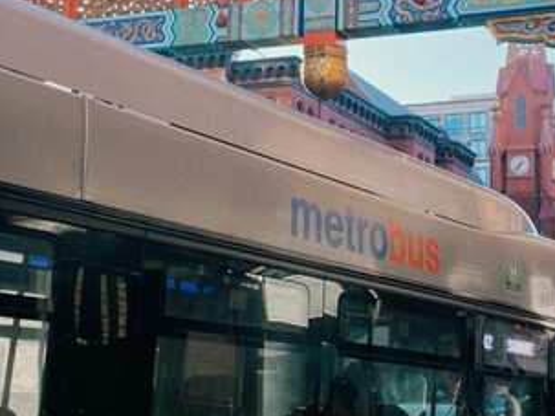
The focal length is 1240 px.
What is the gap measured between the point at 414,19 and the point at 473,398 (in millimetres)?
7970

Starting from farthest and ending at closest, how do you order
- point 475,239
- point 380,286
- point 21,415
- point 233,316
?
point 475,239 → point 380,286 → point 233,316 → point 21,415

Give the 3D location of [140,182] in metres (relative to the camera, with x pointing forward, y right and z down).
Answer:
(4.43, -0.49, -0.09)

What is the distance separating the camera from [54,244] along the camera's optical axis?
13.2ft

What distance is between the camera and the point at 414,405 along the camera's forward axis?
600cm

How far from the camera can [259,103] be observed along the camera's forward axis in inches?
212

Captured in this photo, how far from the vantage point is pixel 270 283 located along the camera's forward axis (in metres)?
5.04

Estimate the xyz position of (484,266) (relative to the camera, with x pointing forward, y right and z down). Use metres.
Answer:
(6.84, 1.14, 0.32)

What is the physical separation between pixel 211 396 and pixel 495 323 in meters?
2.58

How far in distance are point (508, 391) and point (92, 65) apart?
11.4ft

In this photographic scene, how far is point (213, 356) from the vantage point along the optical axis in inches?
184

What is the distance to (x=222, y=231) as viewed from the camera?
15.7 ft

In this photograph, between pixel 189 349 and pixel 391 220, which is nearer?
pixel 189 349

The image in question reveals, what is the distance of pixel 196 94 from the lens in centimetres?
497

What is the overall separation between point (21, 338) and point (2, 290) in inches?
6.5

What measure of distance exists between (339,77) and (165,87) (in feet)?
31.5

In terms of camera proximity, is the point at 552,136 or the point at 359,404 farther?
the point at 552,136

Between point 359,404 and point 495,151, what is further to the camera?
point 495,151

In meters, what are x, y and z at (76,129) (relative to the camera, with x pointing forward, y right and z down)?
(4.22, -0.69, -0.27)

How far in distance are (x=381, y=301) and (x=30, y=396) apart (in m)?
2.30

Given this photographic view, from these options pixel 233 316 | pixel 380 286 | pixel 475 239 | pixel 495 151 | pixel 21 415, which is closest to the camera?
pixel 21 415

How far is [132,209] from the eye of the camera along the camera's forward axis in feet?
14.3

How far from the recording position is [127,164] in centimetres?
440
